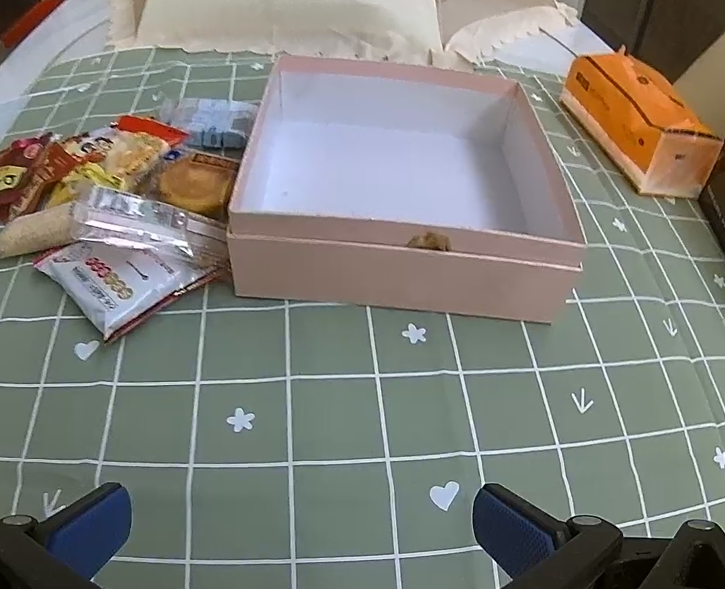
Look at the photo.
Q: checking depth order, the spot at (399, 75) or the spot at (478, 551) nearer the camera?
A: The spot at (478, 551).
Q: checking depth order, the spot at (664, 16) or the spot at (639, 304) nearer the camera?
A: The spot at (639, 304).
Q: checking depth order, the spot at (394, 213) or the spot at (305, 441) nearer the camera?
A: The spot at (305, 441).
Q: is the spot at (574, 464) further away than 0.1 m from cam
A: Yes.
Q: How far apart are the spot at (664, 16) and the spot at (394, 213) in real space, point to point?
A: 1.661 m.
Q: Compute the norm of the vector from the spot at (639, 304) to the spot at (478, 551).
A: 0.218 m.
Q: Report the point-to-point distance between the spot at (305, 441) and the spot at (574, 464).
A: 0.148 m.
